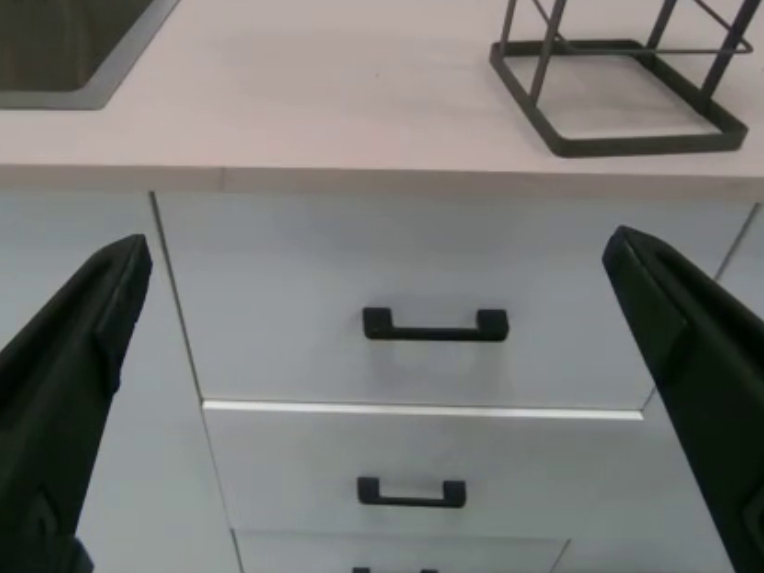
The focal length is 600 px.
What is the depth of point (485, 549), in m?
0.665
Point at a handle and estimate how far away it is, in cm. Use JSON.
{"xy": [490, 332], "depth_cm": 41.6}
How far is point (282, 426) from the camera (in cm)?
51.3
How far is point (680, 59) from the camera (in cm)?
45.2
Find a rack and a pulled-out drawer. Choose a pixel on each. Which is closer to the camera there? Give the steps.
Rack: at (722, 140), depth ≈ 34.8 cm
Pulled-out drawer: at (293, 559), depth ≈ 69.5 cm
Comparison: 34.8 < 69.5
Answer: rack
